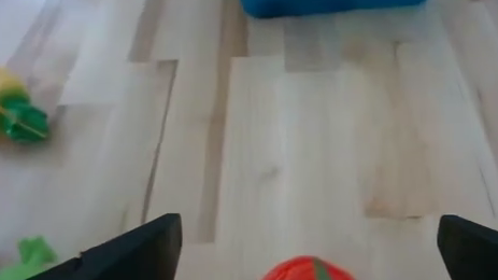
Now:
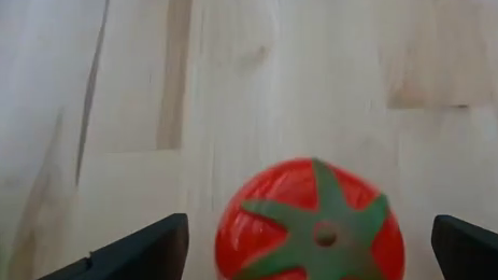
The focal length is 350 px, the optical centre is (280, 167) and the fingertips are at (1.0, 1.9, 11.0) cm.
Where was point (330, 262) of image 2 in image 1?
out of view
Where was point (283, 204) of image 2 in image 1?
out of view
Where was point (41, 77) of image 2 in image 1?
[111, 182]
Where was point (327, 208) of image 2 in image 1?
out of view
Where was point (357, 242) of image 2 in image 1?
out of view
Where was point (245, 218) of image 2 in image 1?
out of view
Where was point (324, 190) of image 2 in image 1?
[320, 278]
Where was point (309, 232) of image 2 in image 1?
out of view
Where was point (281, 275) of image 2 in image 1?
out of view
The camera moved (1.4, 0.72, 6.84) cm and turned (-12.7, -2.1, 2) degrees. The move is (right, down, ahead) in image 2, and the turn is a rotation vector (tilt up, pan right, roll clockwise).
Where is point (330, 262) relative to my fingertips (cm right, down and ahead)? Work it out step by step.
Match in image 1: out of view, so can't triangulate
Estimated depth ≈ 9.2 cm
Right of the camera = (x − centre x) × depth / focal length = (330 − 280) × 9.2 / 350 = 1.3 cm
Down from the camera = (y − centre y) × depth / focal length = (262 − 167) × 9.2 / 350 = 2.5 cm
From the fingertips = (right, down, depth) − fingertips = (1.3, 2.5, 9.2) − (1.0, 1.9, 11.0) = (0.3, 0.6, -1.8) cm
Would closing now pinch that exact spot? yes
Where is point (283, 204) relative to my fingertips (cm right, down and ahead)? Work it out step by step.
Match in image 1: out of view, so can't triangulate
Estimated depth ≈ 10.0 cm
Right of the camera = (x − centre x) × depth / focal length = (283 − 280) × 10.0 / 350 = 0.1 cm
Down from the camera = (y − centre y) × depth / focal length = (204 − 167) × 10.0 / 350 = 1.1 cm
From the fingertips = (right, down, depth) − fingertips = (0.1, 1.1, 10.0) − (1.0, 1.9, 11.0) = (-0.9, -0.8, -1.0) cm
Would closing now pinch that exact spot? maybe
